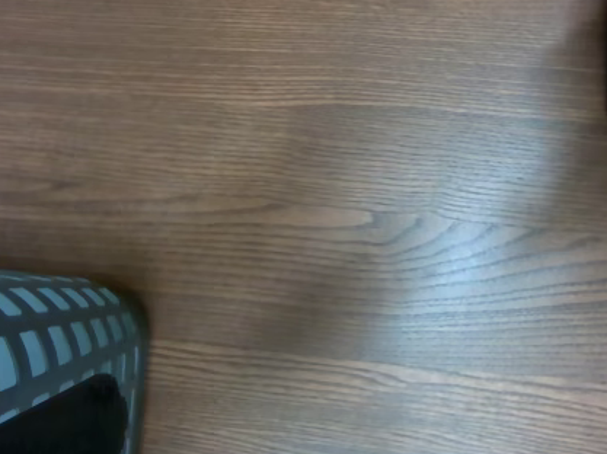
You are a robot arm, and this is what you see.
1. Quick sanity check: is the grey basket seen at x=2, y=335 closer than 40 cm to the end effector tips? Answer yes or no.
Yes.
